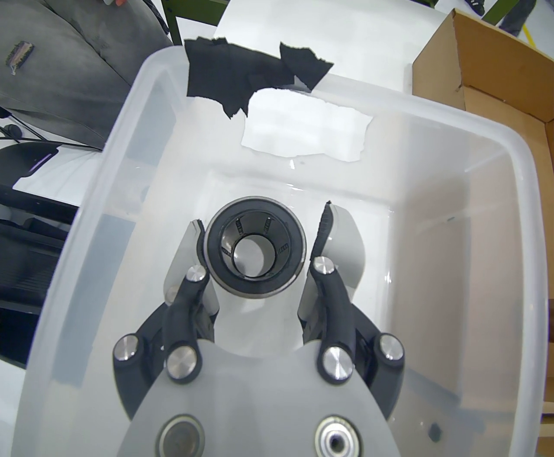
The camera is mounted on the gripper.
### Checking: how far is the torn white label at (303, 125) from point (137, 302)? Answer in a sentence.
The real-world distance between the torn white label at (303, 125) and point (137, 302) is approximately 7 inches.

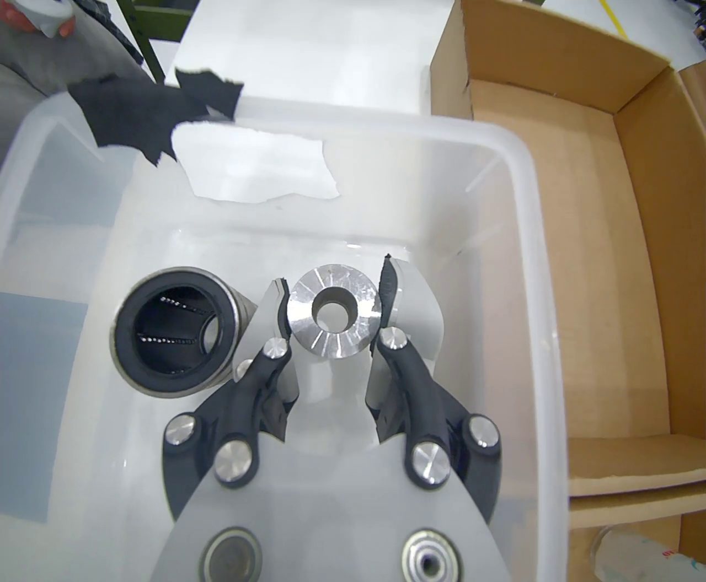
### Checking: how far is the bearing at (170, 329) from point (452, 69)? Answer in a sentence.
The real-world distance between the bearing at (170, 329) and point (452, 69) is approximately 10 inches.

